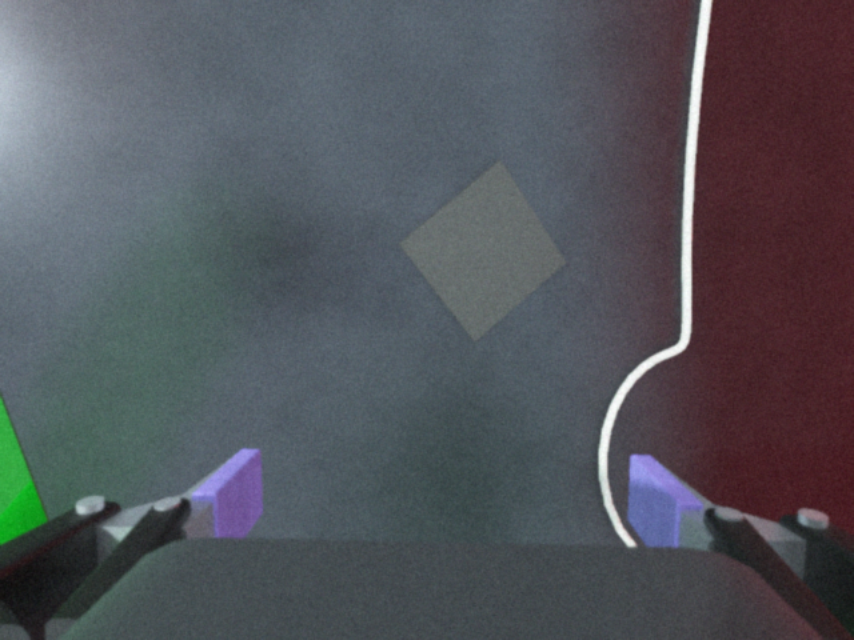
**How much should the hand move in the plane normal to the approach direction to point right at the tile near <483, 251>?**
2.1 centimeters to the right, then 6.3 centimeters up.

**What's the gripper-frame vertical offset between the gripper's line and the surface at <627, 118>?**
13.7 centimeters up.

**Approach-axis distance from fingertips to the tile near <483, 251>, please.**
About 15.3 centimeters.

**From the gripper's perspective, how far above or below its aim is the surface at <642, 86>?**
15.5 centimeters up.

